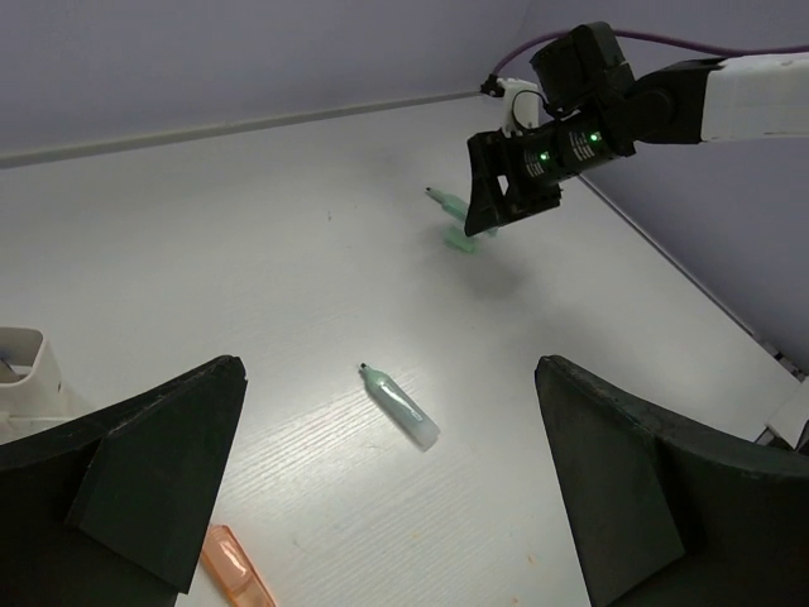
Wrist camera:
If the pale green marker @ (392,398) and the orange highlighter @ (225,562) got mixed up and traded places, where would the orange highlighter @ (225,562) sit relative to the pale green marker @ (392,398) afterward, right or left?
Right.
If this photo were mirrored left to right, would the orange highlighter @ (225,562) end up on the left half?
No.
